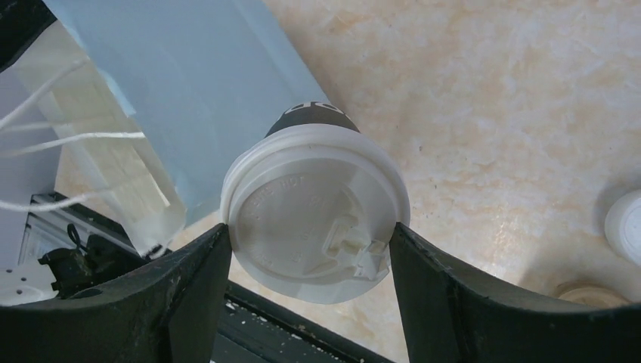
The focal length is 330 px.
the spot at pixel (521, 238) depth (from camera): 41.2 cm
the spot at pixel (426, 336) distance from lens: 9.8 cm
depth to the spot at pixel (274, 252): 14.5 cm
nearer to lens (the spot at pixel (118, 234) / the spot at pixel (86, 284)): the spot at pixel (86, 284)
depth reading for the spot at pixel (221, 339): 56.4 cm
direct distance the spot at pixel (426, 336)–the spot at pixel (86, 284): 61.8 cm
